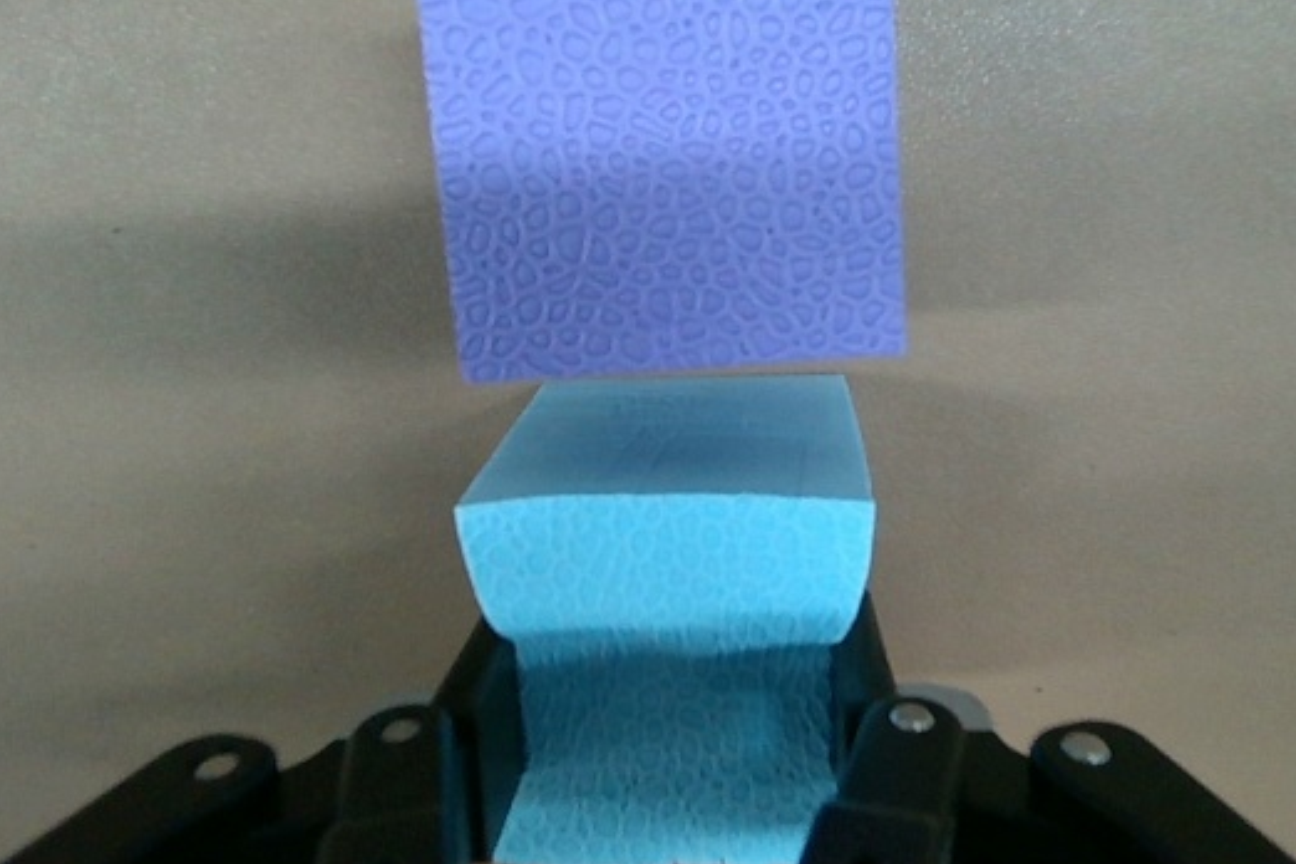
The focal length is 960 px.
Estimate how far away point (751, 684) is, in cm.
13.6
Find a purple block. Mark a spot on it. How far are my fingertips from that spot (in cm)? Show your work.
Where the fingertips would meet: at (682, 649), depth ≈ 16.4 cm
Purple block: at (659, 83), depth ≈ 11.9 cm
Forward = object depth - fingertip depth = 11.9 - 16.4 = -4.5 cm
Right of the fingertips ≈ 0.0 cm
Down from the fingertips ≈ -8.7 cm
Straight-line distance = √(forward² + right² + down²) = √((-4.5)² + 0.0² + (-8.7)²) = 9.8 cm
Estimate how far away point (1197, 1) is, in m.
0.175
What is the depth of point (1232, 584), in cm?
19.8
